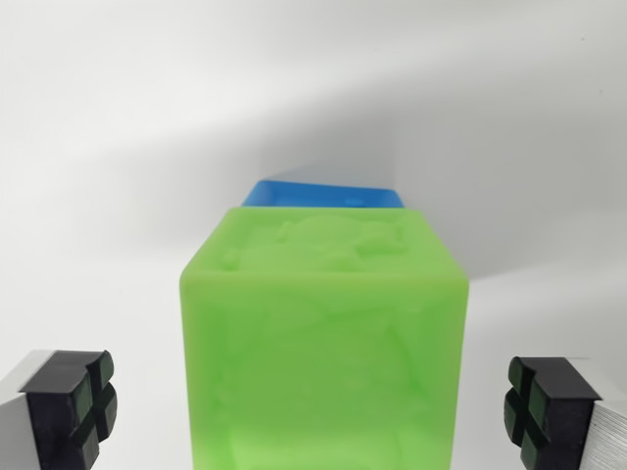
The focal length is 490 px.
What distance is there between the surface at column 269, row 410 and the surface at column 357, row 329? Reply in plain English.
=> I get 2.4 cm.
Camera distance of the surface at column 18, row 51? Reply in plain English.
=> Roughly 17.8 cm from the viewpoint.
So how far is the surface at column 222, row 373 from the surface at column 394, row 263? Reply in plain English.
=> Close to 4.0 cm.
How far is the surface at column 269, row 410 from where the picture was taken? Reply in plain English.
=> Somewhere near 9.9 cm.
